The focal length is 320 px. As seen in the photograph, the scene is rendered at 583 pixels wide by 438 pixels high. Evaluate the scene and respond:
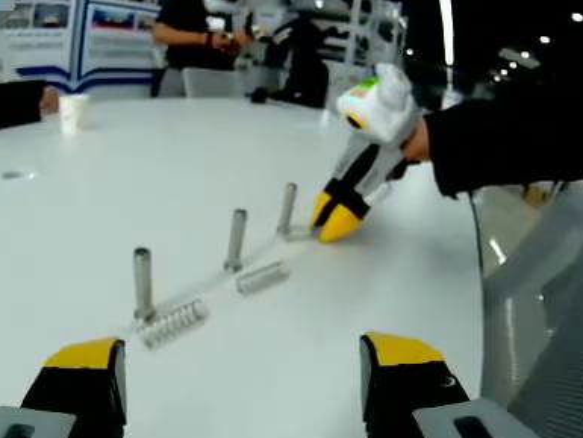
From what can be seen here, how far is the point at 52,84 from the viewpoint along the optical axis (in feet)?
5.110

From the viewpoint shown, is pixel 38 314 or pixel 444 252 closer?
pixel 38 314

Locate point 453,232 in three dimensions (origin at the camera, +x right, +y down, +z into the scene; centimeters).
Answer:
(27.0, 2.7, 48.5)

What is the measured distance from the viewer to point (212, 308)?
0.783 ft

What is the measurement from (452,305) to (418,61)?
4146 mm

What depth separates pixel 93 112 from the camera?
767 millimetres

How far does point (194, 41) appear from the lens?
125.6cm

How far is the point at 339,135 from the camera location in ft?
3.511

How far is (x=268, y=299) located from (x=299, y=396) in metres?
0.097

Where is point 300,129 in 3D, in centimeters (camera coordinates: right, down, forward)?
(3.4, -28.7, 101.2)

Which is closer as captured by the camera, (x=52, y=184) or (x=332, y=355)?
(x=332, y=355)

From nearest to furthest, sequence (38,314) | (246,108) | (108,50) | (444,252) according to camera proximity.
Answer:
(38,314), (444,252), (246,108), (108,50)

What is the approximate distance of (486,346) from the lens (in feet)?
0.918

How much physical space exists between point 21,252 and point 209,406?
0.729 feet

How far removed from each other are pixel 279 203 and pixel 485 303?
30.9 centimetres

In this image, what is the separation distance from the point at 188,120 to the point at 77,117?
347 mm

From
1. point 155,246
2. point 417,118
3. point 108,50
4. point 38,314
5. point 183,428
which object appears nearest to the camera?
point 183,428

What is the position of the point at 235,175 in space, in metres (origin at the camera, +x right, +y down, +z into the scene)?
(-0.091, -0.072, 0.515)

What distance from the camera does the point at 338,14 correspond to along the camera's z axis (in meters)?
2.882

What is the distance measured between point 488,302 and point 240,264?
0.989 ft

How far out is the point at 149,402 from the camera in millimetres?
152

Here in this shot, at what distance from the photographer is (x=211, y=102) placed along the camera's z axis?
1282 millimetres

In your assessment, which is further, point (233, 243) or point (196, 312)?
point (233, 243)
